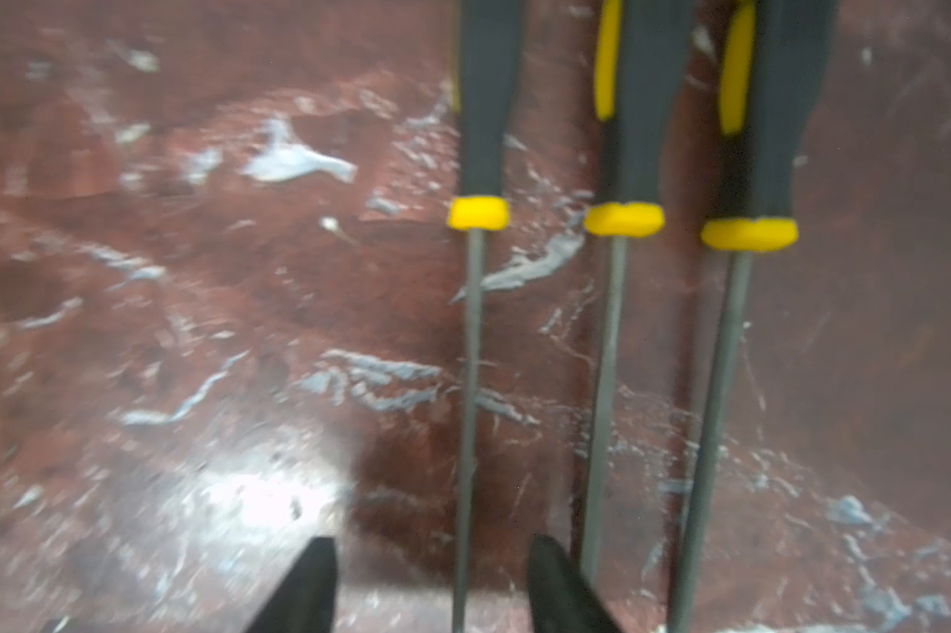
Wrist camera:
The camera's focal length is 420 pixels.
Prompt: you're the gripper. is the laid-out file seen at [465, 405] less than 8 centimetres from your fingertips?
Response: yes

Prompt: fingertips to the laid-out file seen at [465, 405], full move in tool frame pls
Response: right: 0.8 centimetres; up: 2.5 centimetres; forward: 2.0 centimetres

